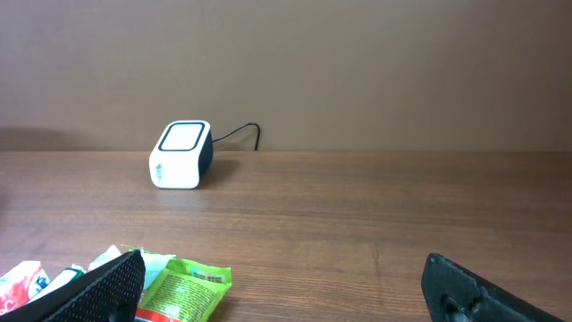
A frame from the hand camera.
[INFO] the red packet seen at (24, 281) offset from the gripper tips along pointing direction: 12.6 centimeters
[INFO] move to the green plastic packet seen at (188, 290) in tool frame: Left by 8.8 centimeters / down by 14.8 centimeters / forward by 11.9 centimeters
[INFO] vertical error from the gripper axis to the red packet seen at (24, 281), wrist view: Down by 14.6 centimeters
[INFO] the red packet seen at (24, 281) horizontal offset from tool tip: Left by 24.5 centimeters
